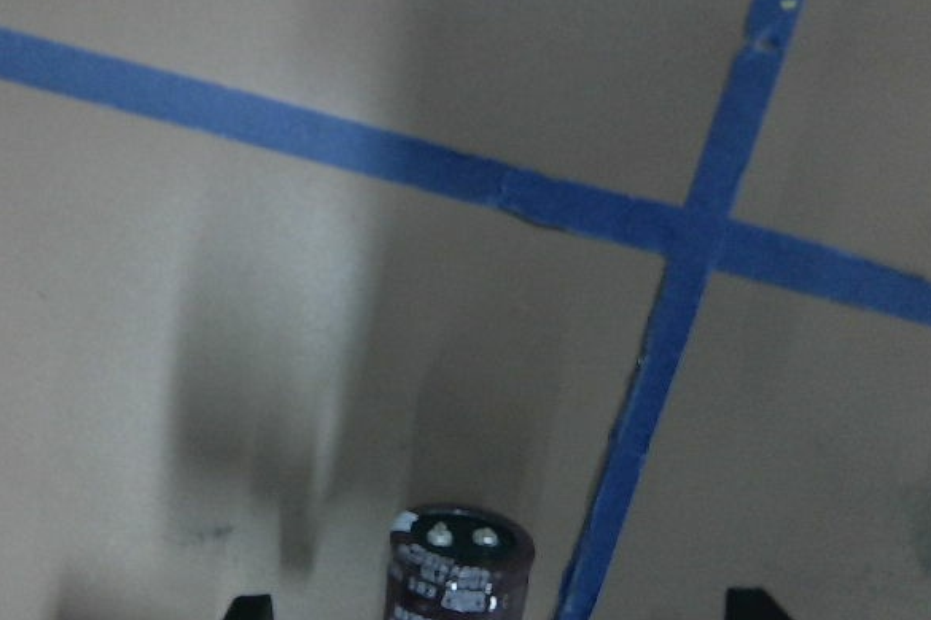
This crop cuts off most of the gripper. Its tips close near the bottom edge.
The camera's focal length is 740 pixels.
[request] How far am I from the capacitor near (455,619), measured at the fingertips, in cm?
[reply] 2.2
